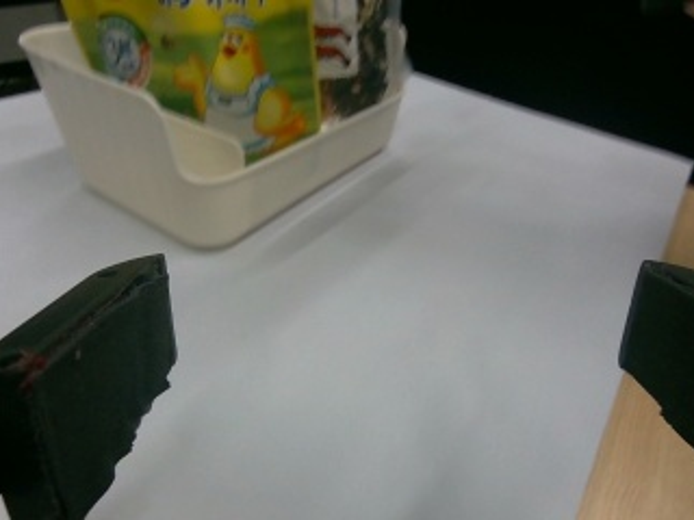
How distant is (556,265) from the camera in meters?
0.297

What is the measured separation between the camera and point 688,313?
7.4 centimetres

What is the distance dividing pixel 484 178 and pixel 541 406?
8.36 inches

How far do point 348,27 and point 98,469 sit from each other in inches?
12.56

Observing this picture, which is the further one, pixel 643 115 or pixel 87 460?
pixel 643 115

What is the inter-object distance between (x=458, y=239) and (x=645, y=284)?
227 mm

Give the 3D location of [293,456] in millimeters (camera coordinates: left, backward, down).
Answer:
(21, -183, 77)

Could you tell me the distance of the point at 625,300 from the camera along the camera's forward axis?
0.905ft

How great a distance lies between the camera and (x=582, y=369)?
231 millimetres

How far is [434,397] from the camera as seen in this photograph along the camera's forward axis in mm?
210

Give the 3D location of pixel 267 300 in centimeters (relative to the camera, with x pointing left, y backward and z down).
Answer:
(4.2, -24.9, 2.1)

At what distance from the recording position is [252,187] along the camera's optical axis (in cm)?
26.0

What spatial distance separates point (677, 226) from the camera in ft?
1.184

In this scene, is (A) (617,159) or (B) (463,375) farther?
(A) (617,159)

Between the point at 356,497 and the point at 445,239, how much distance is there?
0.584ft

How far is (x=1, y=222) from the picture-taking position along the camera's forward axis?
27.6 cm

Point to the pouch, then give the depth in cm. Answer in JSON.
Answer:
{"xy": [220, 59], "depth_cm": 25.5}
